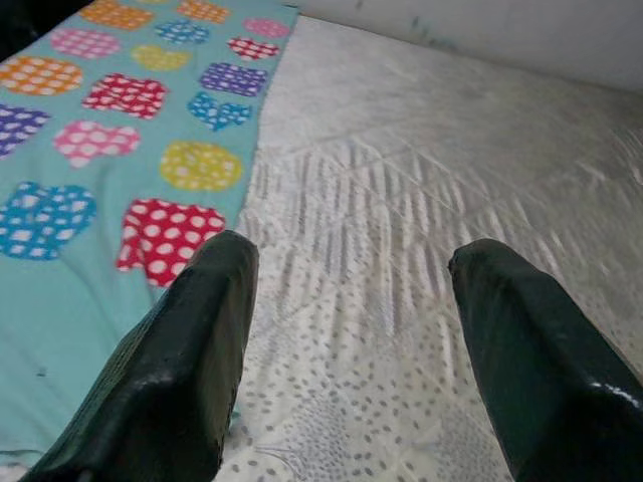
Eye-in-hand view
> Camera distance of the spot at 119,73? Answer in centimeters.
approx. 82.1 cm
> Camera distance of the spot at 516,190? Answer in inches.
approx. 32.8 in
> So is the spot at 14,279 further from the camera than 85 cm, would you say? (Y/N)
N
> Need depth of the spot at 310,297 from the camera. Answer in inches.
approx. 21.4 in
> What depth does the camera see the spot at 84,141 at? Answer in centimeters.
approx. 65.7 cm
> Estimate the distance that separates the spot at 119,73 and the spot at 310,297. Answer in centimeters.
approx. 64.2 cm
